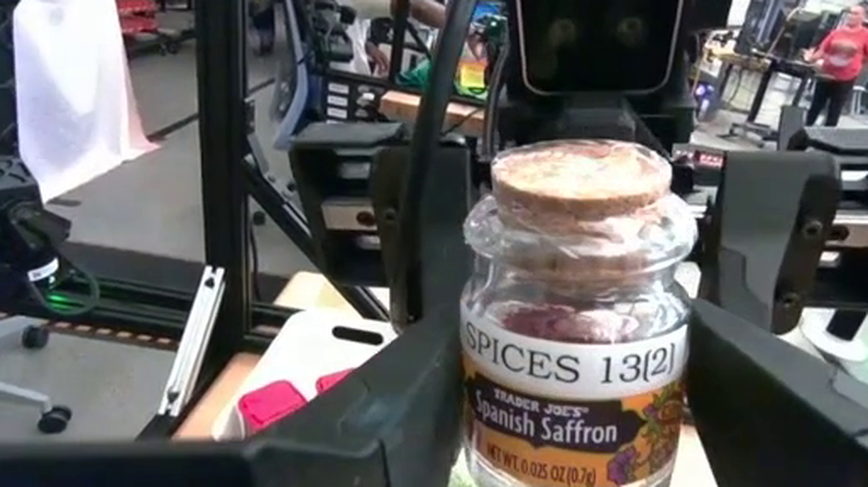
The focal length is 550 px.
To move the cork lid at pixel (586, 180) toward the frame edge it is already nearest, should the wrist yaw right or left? left
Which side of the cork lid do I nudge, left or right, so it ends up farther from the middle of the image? left
